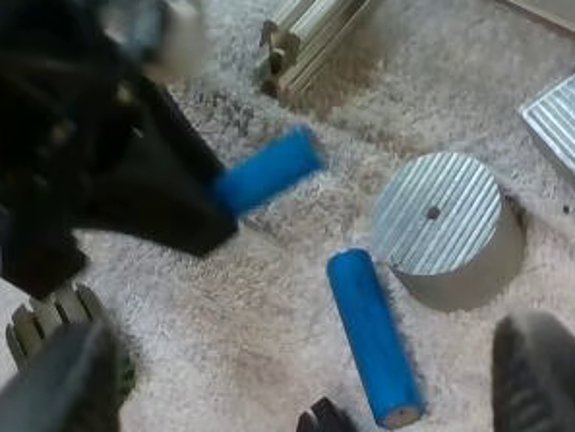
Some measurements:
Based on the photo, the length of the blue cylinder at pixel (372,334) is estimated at 7cm.
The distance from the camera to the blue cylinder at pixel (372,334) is 42cm.
